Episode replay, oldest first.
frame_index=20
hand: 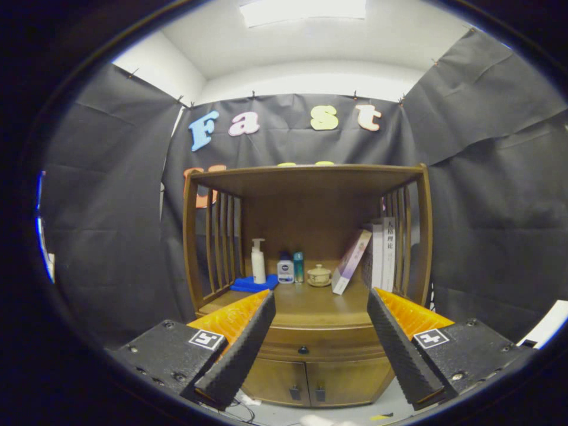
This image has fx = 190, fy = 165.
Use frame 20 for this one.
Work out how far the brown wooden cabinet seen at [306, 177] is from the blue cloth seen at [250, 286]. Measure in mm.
~432 mm.

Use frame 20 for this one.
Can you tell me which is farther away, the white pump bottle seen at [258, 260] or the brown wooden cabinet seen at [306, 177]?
The white pump bottle.

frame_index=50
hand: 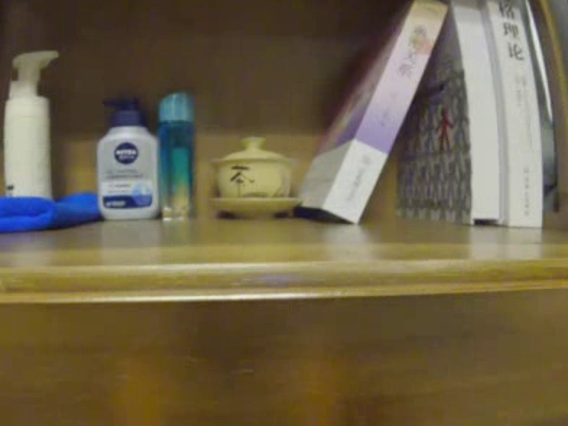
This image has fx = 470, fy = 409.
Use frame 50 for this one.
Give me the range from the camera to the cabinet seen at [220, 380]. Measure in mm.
~114 mm.

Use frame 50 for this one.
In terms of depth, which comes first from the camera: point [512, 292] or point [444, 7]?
Point [512, 292].

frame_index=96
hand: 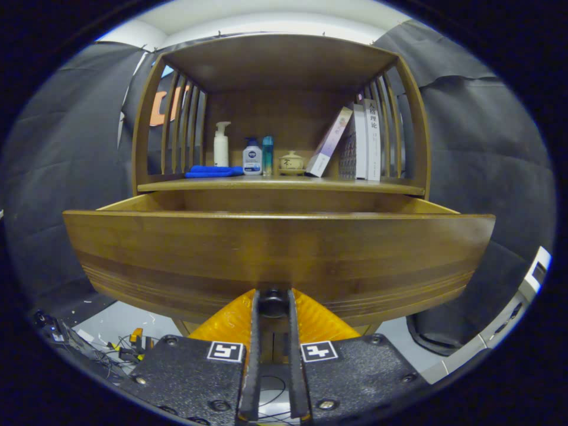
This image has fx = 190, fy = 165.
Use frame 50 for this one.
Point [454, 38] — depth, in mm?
~348 mm.

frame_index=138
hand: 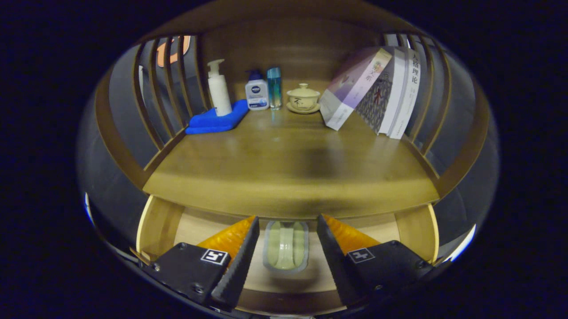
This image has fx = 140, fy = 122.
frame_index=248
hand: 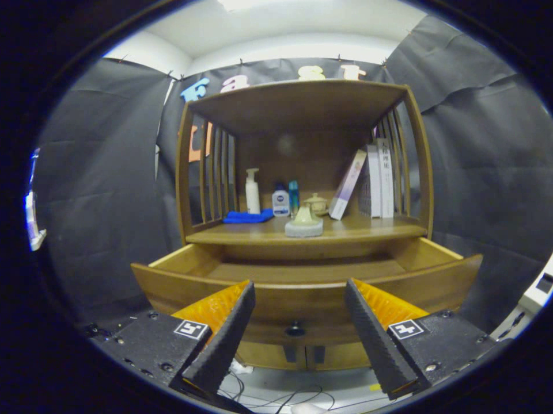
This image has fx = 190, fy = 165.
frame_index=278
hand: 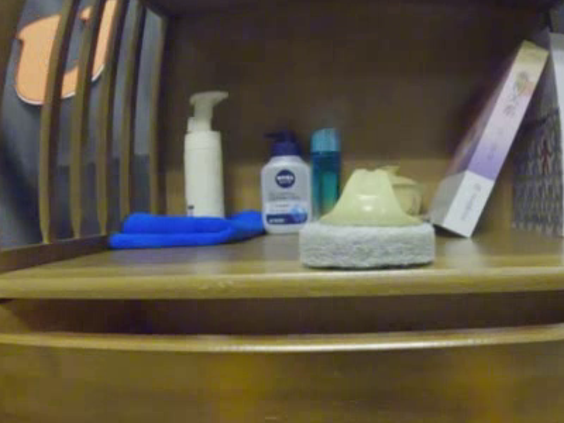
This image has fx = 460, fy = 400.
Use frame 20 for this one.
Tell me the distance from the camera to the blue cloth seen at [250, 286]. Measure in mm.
~582 mm.

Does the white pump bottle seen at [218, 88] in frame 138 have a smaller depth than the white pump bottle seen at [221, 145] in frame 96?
Yes.

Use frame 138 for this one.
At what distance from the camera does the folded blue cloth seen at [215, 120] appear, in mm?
~280 mm.

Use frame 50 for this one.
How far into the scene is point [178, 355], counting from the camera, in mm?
~113 mm.

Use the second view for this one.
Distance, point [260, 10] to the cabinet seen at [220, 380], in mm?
~479 mm.

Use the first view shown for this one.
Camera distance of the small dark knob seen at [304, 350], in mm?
~333 mm.

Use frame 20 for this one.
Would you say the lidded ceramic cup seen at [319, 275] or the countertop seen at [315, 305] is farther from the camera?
The lidded ceramic cup.

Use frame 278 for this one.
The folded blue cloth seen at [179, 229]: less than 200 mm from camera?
No.

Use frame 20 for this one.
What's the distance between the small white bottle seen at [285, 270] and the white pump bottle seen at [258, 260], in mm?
~107 mm.

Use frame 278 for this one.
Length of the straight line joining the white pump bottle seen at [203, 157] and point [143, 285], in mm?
~303 mm.

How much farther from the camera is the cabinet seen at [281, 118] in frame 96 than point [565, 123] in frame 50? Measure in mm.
252 mm.

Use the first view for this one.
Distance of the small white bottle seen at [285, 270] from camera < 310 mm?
No.

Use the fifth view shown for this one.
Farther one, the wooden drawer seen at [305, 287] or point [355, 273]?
Point [355, 273].

